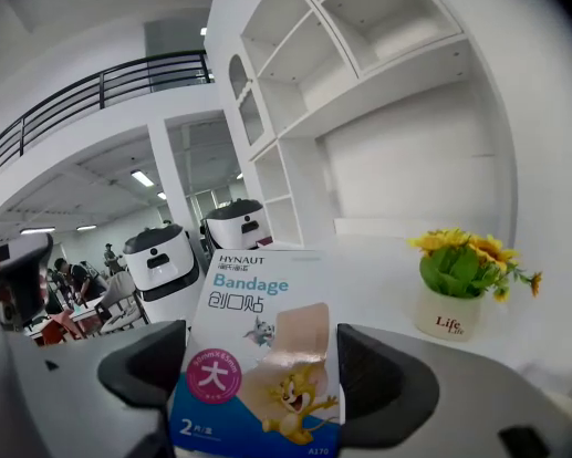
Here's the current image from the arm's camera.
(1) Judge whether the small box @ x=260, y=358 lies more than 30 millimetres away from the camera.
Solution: Yes
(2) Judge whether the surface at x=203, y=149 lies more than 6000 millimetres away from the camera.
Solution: No
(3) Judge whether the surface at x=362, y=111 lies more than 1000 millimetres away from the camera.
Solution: No
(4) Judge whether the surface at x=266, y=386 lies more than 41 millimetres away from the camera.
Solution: Yes
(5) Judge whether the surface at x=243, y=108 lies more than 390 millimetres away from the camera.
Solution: Yes
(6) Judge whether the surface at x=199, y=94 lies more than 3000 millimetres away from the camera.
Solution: No
